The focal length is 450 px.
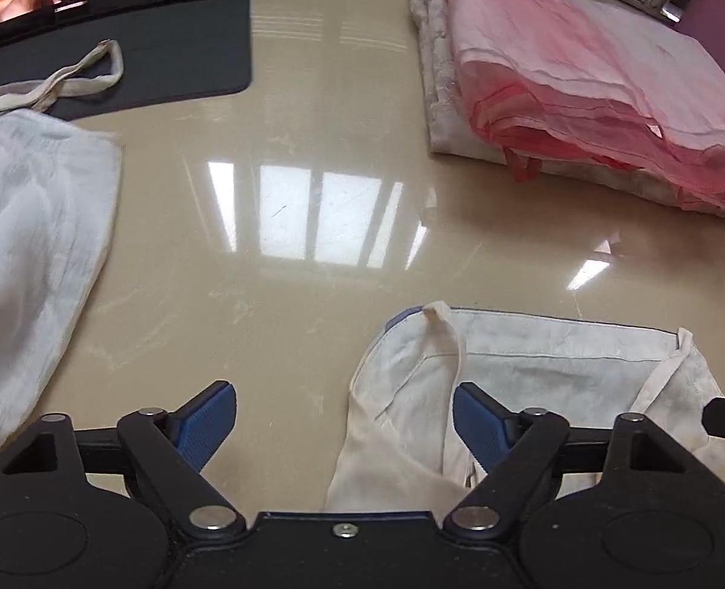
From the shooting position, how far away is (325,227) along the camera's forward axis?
21.8 centimetres

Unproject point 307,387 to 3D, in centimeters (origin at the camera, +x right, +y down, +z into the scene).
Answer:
(-2.4, 4.1, 19.1)

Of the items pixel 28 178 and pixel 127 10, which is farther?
pixel 127 10

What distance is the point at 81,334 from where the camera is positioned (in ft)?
0.592

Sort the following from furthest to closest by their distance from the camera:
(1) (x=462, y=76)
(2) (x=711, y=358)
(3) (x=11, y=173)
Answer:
(2) (x=711, y=358)
(1) (x=462, y=76)
(3) (x=11, y=173)

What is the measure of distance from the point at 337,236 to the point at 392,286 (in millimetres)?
36

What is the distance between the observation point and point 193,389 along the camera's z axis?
0.182 metres

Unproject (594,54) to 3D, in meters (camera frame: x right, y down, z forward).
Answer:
(0.147, -0.147, 0.221)

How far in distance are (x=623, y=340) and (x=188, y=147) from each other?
0.264m

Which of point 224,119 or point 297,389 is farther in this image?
point 224,119

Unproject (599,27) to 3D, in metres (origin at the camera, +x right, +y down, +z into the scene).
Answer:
(0.171, -0.186, 0.242)

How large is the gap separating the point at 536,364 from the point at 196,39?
0.947 feet

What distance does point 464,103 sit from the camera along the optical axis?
20.6 centimetres

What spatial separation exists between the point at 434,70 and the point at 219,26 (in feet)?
0.503

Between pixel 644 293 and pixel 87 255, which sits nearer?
pixel 87 255

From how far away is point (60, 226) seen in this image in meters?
0.173

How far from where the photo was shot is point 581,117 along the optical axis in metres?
0.202

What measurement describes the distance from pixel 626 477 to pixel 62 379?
215 mm

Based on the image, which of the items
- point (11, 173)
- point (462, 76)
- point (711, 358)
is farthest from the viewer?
point (711, 358)

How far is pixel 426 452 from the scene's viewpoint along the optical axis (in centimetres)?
18.7

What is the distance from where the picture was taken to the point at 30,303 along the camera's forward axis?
15.6cm

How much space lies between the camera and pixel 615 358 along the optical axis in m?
0.213

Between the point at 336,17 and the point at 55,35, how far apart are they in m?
0.223
